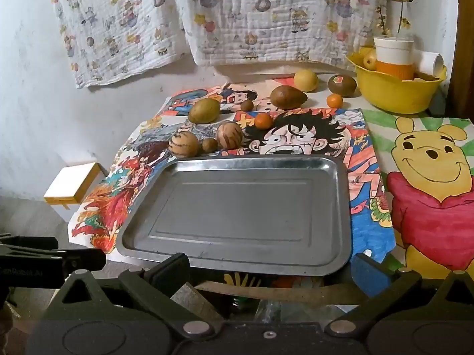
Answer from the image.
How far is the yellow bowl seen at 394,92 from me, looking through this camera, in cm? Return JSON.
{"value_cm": 39.3}
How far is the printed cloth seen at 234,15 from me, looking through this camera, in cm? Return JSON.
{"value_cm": 46.2}
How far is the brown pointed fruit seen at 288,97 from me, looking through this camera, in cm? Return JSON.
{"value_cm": 47.9}
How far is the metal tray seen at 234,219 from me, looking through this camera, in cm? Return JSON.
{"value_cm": 32.3}
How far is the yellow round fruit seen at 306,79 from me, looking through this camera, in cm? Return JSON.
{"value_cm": 53.2}
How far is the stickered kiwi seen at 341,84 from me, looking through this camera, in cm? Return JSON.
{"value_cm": 49.5}
